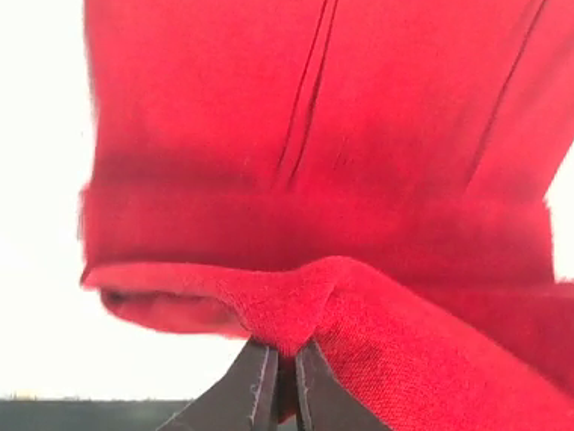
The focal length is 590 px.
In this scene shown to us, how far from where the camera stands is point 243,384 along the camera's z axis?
0.102 metres

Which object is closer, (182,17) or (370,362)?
(370,362)

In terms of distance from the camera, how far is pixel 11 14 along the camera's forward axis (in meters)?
0.223

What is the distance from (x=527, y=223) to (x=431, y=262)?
0.065 meters

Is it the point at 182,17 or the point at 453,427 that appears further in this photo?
the point at 182,17

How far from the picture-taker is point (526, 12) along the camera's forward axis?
271mm

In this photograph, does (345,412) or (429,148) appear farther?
(429,148)

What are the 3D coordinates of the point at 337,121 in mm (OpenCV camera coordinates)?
(22, -40, 261)

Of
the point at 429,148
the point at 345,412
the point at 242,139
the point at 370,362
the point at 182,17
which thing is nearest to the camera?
the point at 345,412

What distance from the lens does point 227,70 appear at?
9.61 inches

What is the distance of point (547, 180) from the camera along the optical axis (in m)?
0.308

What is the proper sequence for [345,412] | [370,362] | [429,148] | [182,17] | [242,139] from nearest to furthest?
[345,412] < [370,362] < [182,17] < [242,139] < [429,148]

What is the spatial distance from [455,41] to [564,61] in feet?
0.209

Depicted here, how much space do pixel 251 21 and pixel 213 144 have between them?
51mm

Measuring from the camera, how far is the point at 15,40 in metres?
0.227

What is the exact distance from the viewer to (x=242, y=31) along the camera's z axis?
0.240 meters

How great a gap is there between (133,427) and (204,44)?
21.5 centimetres

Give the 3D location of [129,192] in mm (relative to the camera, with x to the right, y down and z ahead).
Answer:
(-66, -9, 252)

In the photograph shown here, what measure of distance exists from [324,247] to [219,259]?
0.151 ft

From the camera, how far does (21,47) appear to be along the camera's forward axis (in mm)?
229

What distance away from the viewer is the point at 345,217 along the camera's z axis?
267 millimetres

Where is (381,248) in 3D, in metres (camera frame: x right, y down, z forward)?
(0.043, 0.015, 0.269)
